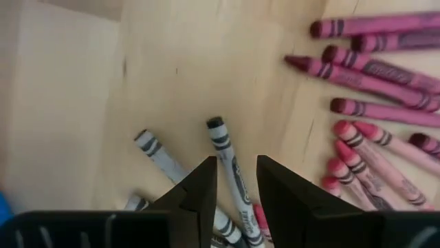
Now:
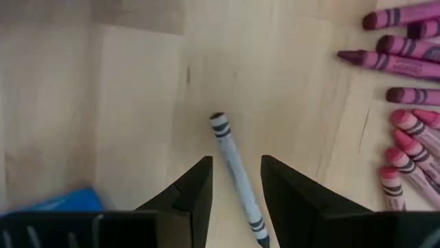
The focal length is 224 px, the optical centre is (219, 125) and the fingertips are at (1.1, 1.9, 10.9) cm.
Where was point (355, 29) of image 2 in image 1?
[302, 35]
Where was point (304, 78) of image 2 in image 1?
[251, 81]
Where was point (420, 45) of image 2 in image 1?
[360, 58]
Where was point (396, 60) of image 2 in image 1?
[338, 70]
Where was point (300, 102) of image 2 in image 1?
[246, 106]
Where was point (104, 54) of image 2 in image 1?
[21, 34]
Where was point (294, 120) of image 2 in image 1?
[239, 125]
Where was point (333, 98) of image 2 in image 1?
[279, 103]
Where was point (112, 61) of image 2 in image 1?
[32, 44]
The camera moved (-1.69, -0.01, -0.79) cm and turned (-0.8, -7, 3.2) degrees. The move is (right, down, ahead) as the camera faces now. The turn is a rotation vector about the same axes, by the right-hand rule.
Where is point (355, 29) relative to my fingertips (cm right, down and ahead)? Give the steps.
Same point in image 1: (302, 35)
Lens distortion: small
Corrected for the turn = (302, 35) rotated by (0.8, 7, -3.2) degrees = (330, 21)
Parallax in x = 330 - 355 = -25 px
Pixels from centre = 330 - 219 = 111 px
Depth = (focal length × move right - pixels from centre × move ahead) / parallax = (224 × (-1.69) - 111 × (-0.79)) / (-25) = (-378.56 - (-87.69)) / (-25) = -290.87 / (-25) = 11.6 cm
Right of the camera ≈ 7.2 cm
Down from the camera ≈ -5.1 cm
From the fingertips = (right, down, depth) - fingertips = (7.2, -5.1, 11.6) - (1.1, 1.9, 10.9) = (6.1, -7.0, 0.7) cm
If I closed now, would that point be between the fingertips? no
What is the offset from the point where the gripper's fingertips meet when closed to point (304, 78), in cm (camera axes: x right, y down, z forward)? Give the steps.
Same point in image 1: (251, 81)
Lens distortion: small
Corrected for the turn = (251, 81) rotated by (0.8, 7, -3.2) degrees = (277, 74)
Parallax in x = 277 - 304 = -27 px
Pixels from centre = 277 - 219 = 58 px
Depth = (focal length × move right - pixels from centre × move ahead) / parallax = (224 × (-1.69) - 58 × (-0.79)) / (-27) = (-378.56 - (-45.82)) / (-27) = -332.74 / (-27) = 12.3 cm
Right of the camera = (x - centre x) × depth / focal length = (304 - 219) × 12.3 / 224 = 4.7 cm
Down from the camera = (y - centre y) × depth / focal length = (78 - 125) × 12.3 / 224 = -2.6 cm
From the fingertips = (right, down, depth) - fingertips = (4.7, -2.6, 12.3) - (1.1, 1.9, 10.9) = (3.6, -4.5, 1.4) cm
If I closed now, would that point be between the fingertips? no
